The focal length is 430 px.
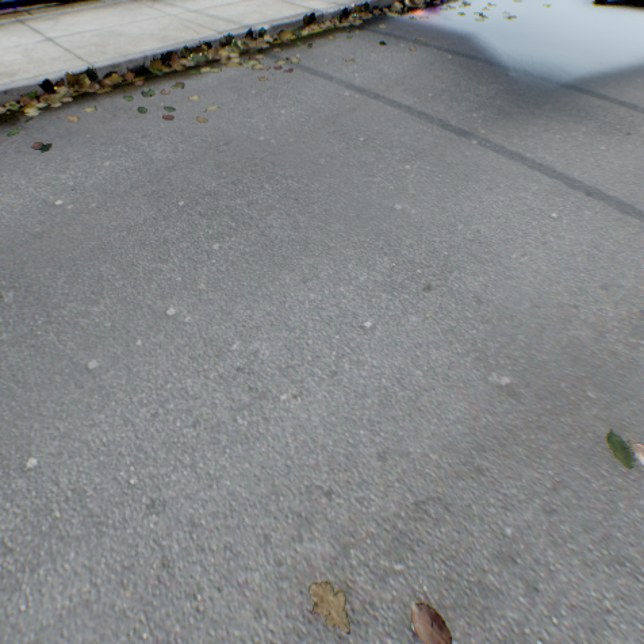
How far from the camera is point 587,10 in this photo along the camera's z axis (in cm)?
767

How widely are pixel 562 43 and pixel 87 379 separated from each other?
7663 millimetres

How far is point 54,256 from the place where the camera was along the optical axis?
3.00 m

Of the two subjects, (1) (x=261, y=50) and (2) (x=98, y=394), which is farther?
(1) (x=261, y=50)

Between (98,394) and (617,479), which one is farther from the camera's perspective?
(98,394)

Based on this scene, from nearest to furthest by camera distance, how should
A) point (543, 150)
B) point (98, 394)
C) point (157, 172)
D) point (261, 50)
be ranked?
1. point (98, 394)
2. point (157, 172)
3. point (543, 150)
4. point (261, 50)

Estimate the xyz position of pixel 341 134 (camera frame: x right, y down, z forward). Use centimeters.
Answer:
(19, -190, 431)

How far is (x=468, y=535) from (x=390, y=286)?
1510 millimetres

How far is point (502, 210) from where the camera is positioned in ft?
11.3

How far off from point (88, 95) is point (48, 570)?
516 centimetres

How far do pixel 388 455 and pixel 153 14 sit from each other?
7.80 metres

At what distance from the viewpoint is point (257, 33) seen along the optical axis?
20.3ft

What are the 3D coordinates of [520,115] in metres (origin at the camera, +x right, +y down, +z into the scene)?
(2.13, -2.23, 4.64)

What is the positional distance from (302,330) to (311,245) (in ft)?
2.67

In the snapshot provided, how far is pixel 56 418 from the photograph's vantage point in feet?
7.11

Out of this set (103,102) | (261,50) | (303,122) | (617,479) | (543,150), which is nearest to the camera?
(617,479)

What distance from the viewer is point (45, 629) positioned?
1602 mm

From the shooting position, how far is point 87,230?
3.21 metres

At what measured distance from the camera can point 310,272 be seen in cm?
292

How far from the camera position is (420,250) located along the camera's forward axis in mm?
3090

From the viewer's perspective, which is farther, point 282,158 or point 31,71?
point 31,71

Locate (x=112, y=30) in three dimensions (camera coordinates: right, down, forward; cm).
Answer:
(-303, -423, 606)

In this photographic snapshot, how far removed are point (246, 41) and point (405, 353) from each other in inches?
229
